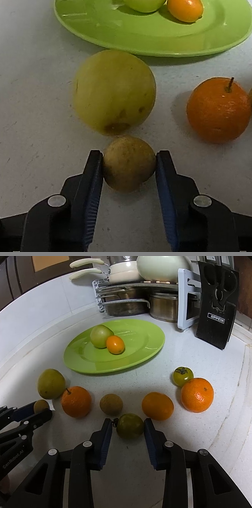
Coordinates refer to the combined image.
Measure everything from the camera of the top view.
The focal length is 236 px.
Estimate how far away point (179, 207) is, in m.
0.075
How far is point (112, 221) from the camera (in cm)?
11.4
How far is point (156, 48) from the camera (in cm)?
17.9
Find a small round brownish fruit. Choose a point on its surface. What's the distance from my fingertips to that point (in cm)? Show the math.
Where the fingertips would meet: pixel (128, 158), depth ≈ 13.1 cm
Small round brownish fruit: pixel (128, 164), depth ≈ 10.6 cm
Forward = object depth − fingertip depth = 10.6 − 13.1 = -2.5 cm
Right of the fingertips ≈ 0.0 cm
Down from the fingertips ≈ -0.4 cm
Straight-line distance = √(forward² + right² + down²) = √((-2.5)² + 0.0² + (-0.4)²) = 2.5 cm
